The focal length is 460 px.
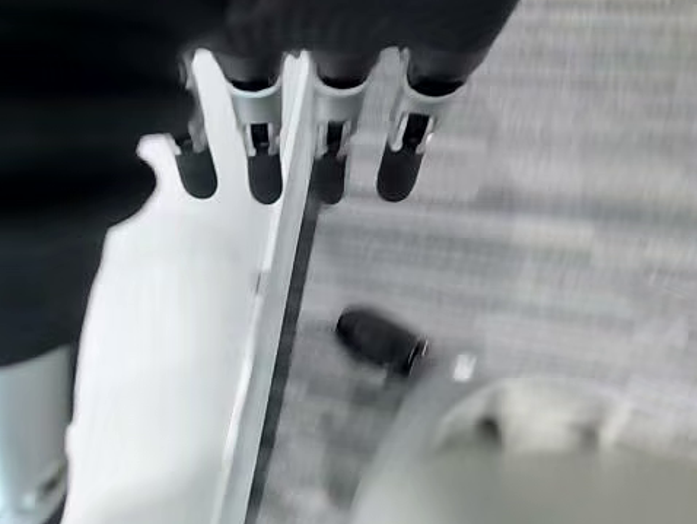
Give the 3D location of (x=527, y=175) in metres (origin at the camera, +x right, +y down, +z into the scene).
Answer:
(0.265, -0.128, 0.741)

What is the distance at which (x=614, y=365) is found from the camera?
646mm

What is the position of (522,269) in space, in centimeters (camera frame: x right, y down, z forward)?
(24.5, 1.2, 69.3)

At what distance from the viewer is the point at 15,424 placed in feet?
0.191

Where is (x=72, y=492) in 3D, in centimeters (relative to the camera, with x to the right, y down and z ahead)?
(-21.0, 17.6, 32.3)

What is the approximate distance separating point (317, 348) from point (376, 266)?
0.157 meters

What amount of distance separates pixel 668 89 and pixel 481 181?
0.306 m

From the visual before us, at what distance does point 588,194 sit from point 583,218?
3.8cm

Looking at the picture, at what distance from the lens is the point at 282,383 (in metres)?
0.652

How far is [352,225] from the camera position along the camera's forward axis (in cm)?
72.6

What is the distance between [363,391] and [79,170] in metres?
0.619

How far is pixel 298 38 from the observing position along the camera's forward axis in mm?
79

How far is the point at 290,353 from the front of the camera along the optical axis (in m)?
0.652

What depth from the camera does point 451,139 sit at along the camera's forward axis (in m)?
0.772

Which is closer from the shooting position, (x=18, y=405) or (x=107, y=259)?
(x=18, y=405)

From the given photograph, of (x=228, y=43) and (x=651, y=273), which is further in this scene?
(x=651, y=273)

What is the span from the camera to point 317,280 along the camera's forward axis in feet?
2.302

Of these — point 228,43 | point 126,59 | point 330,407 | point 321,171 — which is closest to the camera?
point 126,59

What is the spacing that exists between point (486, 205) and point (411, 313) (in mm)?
199

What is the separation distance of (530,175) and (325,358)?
412 millimetres

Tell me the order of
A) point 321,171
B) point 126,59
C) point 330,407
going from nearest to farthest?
point 126,59, point 321,171, point 330,407

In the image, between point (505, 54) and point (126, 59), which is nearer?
point (126, 59)

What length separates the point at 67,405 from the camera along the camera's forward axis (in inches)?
2.57
